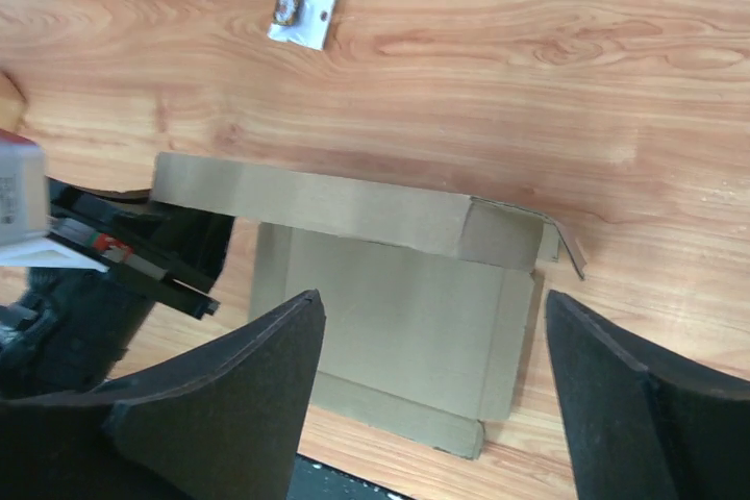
**Question:** Are my fingertips within 9 centimetres of the box at <405, 285>? (Y/N)
**Answer:** N

